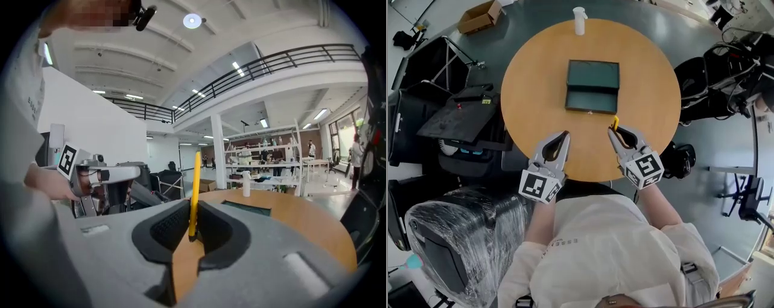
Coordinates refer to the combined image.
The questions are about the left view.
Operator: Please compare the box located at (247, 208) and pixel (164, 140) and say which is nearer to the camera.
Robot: the box located at (247, 208)
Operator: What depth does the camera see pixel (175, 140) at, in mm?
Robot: 5709mm
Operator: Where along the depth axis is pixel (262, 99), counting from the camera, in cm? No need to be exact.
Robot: 174cm
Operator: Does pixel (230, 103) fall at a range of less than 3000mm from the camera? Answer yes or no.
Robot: yes
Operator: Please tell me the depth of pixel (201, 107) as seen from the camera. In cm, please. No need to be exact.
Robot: 285cm
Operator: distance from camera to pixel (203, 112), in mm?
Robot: 2935mm
